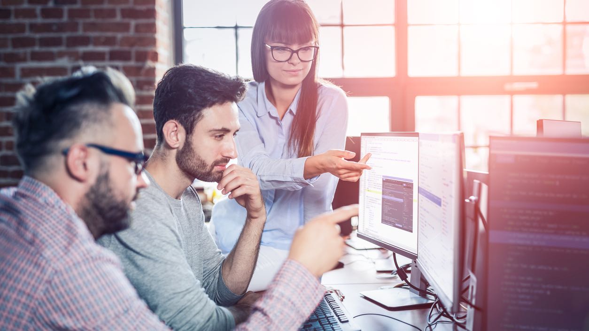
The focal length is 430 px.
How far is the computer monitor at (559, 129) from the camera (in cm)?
139.0
